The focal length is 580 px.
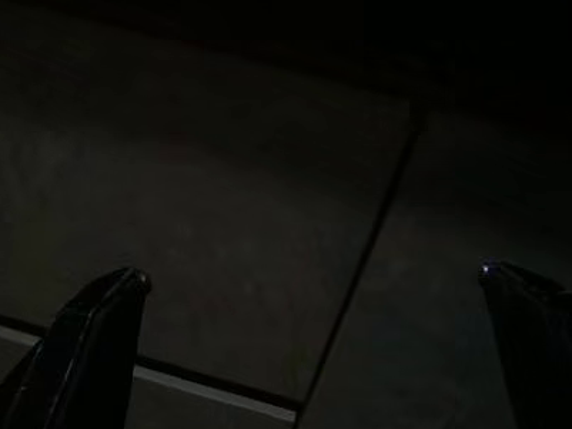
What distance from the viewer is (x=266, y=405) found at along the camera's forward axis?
0.302 m

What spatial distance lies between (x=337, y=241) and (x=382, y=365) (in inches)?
2.99

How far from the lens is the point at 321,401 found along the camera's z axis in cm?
29.2

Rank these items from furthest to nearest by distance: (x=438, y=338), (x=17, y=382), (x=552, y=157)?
(x=438, y=338)
(x=552, y=157)
(x=17, y=382)

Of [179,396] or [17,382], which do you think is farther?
[179,396]

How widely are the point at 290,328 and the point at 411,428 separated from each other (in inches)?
3.48

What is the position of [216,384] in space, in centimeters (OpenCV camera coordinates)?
(-3.5, 8.6, 29.8)

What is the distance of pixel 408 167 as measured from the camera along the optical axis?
0.653 feet

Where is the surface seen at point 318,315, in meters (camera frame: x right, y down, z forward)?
(0.014, 0.044, 0.254)

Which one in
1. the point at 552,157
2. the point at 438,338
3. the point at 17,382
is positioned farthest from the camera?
the point at 438,338

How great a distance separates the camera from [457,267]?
0.730ft

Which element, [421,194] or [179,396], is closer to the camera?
[421,194]

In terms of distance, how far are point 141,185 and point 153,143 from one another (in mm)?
22

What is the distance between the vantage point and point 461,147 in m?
0.191

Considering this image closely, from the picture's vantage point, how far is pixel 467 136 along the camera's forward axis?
0.615ft

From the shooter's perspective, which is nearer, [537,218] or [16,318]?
[537,218]

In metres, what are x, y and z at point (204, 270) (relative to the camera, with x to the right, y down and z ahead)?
(-0.035, 0.024, 0.248)

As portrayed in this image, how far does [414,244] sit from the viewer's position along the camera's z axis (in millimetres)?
220

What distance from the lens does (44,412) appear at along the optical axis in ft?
0.228

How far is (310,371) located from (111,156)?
13.8 cm

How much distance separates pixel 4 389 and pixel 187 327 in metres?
0.202

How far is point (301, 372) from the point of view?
28.1cm

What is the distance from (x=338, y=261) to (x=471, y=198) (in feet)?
0.190
